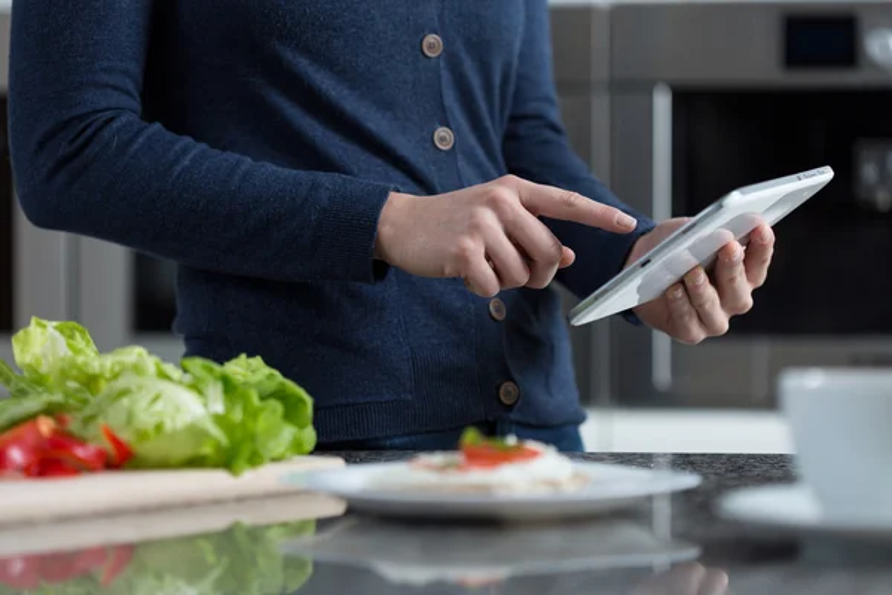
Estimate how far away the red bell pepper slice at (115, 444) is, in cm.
133.6
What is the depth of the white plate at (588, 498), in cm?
118.2
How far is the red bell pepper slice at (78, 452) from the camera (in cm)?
132.6
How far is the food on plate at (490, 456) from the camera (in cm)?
119.3
